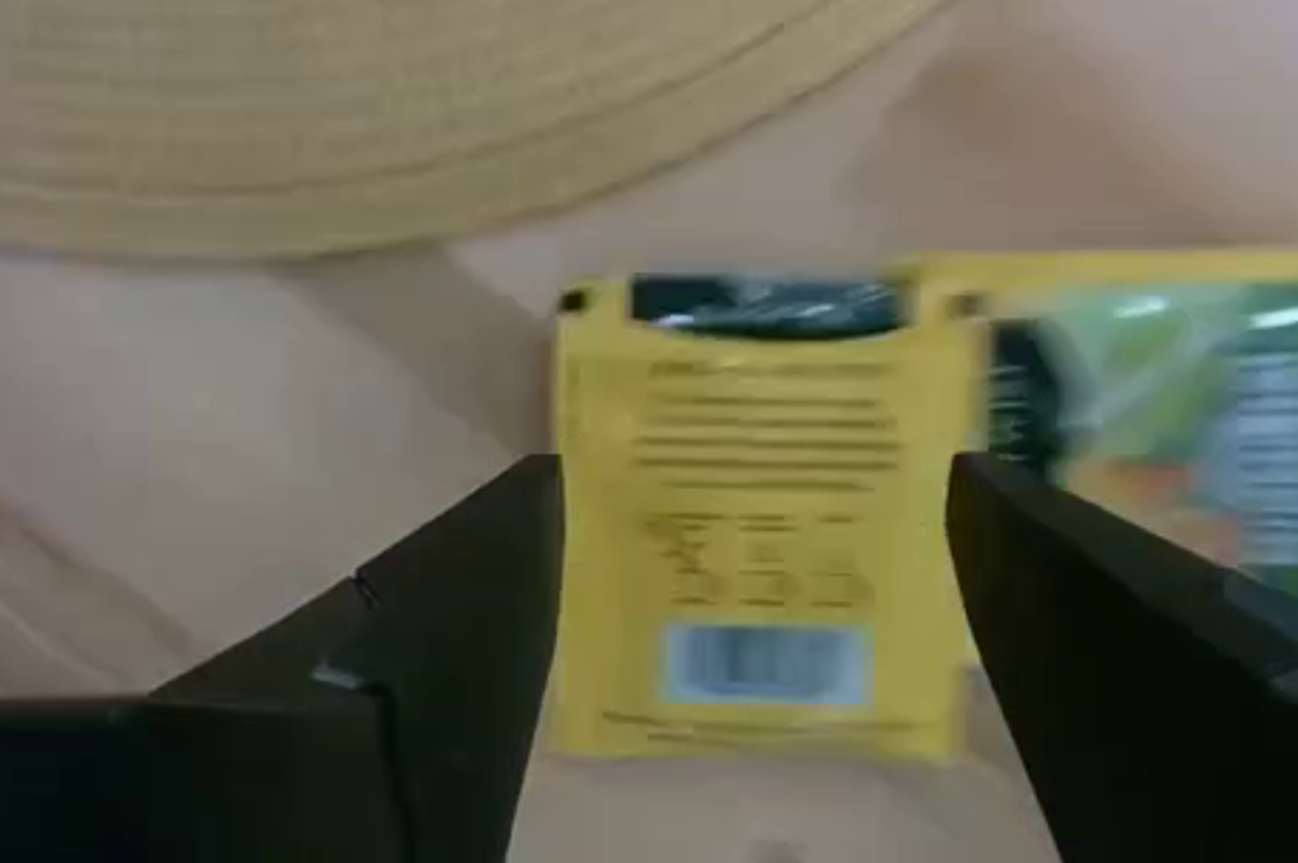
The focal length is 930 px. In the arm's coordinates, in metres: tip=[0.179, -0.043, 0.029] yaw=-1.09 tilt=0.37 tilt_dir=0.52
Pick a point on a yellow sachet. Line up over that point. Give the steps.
Yellow sachet: at (768, 523)
Where the gripper would land: (758, 468)
Error right in the image ≈ 0.002 m
Error up in the image ≈ -0.009 m
Image right, in the arm's axes = (cos(yaw), sin(yaw)) = (cos(-1.09), sin(-1.09)) = (0.462, -0.887)
Image up, in the arm's axes = (-sin(yaw), cos(yaw)) = (0.887, 0.462)
Move = error right × image right + error up × image up = 0.002 × (0.462, -0.887) + (-0.009) × (0.887, 0.462) = (-0.007, -0.006) m
New position = tip + move = (0.179, -0.043) + (-0.007, -0.006) = (0.172, -0.049) m
Length of the move = √((-0.007)² + (-0.006)²) = 0.009 m
Lined up before moving (within 0.02 m)? 0.009 < 0.02, so yes
